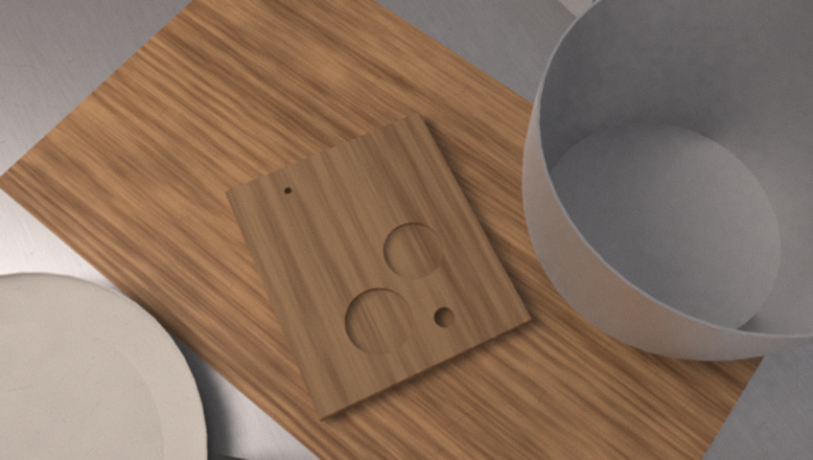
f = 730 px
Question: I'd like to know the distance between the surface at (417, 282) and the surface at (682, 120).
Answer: 9 in

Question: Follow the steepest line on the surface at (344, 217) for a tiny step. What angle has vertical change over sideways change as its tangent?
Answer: 0°

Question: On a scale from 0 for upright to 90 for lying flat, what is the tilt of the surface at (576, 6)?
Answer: 0°

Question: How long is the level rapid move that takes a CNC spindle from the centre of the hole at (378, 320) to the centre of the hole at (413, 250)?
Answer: 2 in

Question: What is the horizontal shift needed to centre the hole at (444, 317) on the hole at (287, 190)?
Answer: 5 in

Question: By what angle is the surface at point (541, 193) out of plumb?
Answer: 1°

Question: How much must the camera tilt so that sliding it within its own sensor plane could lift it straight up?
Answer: 69°

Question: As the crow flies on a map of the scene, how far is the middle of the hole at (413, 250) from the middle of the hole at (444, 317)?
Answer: 2 in

